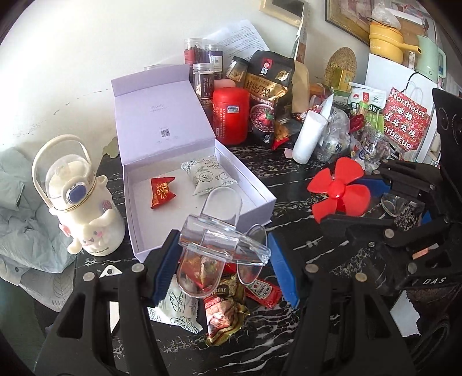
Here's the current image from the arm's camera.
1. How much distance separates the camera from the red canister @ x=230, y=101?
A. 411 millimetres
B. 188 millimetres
A
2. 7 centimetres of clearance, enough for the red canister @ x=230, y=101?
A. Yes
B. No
B
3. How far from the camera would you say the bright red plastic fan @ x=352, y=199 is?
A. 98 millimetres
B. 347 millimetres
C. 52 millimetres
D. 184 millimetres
A
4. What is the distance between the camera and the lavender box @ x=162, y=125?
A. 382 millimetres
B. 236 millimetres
A
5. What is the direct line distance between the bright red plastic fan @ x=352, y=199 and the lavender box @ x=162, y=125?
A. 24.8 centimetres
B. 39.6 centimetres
B
